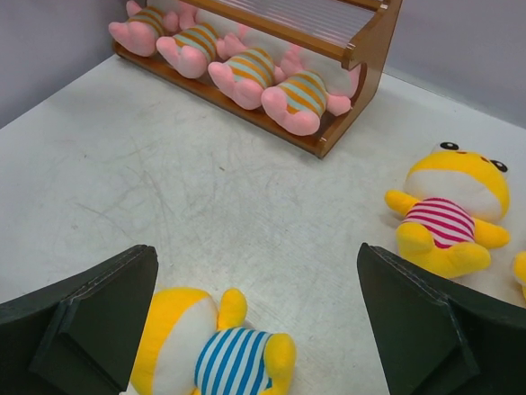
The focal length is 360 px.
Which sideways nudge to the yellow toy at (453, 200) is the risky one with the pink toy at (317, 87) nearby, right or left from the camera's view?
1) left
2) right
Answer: 1
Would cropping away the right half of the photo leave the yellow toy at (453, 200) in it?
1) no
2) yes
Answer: 1
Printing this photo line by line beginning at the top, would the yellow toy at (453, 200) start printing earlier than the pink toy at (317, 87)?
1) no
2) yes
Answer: 1
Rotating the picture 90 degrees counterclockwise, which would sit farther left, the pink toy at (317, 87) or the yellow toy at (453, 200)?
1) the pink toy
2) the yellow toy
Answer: 1
